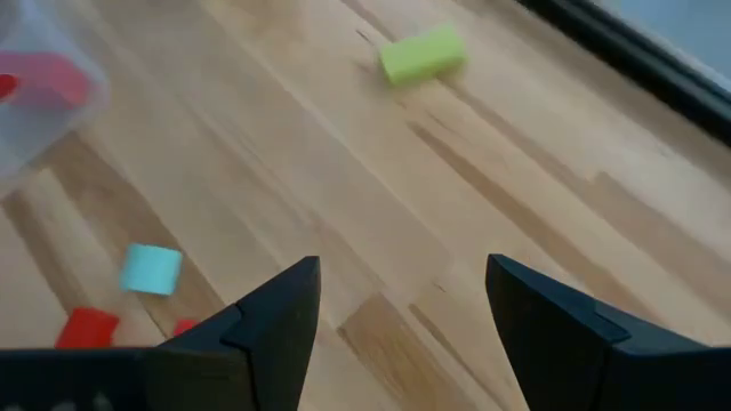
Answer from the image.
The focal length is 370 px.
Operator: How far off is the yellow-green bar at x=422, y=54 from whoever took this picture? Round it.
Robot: 11 in.
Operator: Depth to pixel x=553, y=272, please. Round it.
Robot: 9 in.
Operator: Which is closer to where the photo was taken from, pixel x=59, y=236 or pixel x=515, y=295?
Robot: Pixel x=515, y=295.
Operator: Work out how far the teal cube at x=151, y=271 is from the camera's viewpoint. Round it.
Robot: 10 in.
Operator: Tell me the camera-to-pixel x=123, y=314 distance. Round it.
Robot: 10 in.
